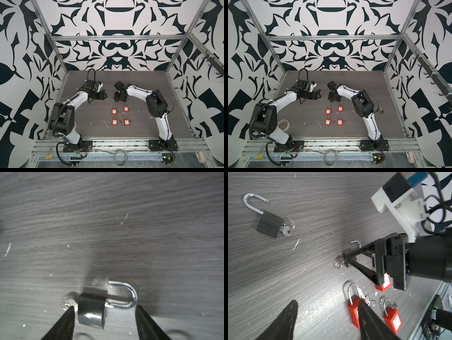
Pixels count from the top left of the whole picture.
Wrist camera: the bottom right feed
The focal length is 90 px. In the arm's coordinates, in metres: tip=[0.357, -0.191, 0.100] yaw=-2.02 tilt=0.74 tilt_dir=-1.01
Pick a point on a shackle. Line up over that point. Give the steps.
Shackle: at (252, 201)
Going straight down, the gripper lands at: (304, 288)
Gap right in the image ≈ -0.086 m
Gap up in the image ≈ 0.133 m
Image right, in the arm's axes = (cos(yaw), sin(yaw)) = (cos(-2.02), sin(-2.02)) = (-0.434, -0.901)
Image up, in the arm's axes = (-sin(yaw), cos(yaw)) = (0.901, -0.434)
Move = gap right × image right + gap up × image up = -0.086 × (-0.434, -0.901) + 0.133 × (0.901, -0.434) = (0.157, 0.020) m
New position = tip + move = (0.357, -0.191) + (0.157, 0.020) = (0.514, -0.171) m
Length of the move = √(0.157² + 0.020²) = 0.158 m
Lined up already (within 0.02 m)? 0.158 ≥ 0.02, so no
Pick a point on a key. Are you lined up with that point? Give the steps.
Key: at (286, 230)
Going straight down, the gripper lands at: (304, 288)
Gap right in the image ≈ -0.036 m
Gap up in the image ≈ 0.095 m
Image right, in the arm's axes = (cos(yaw), sin(yaw)) = (cos(-2.02), sin(-2.02)) = (-0.434, -0.901)
Image up, in the arm's axes = (-sin(yaw), cos(yaw)) = (0.901, -0.434)
Move = gap right × image right + gap up × image up = -0.036 × (-0.434, -0.901) + 0.095 × (0.901, -0.434) = (0.101, -0.009) m
New position = tip + move = (0.357, -0.191) + (0.101, -0.009) = (0.458, -0.200) m
Length of the move = √(0.101² + (-0.009)²) = 0.101 m
Lined up (within 0.02 m)? 0.101 ≥ 0.02, so no
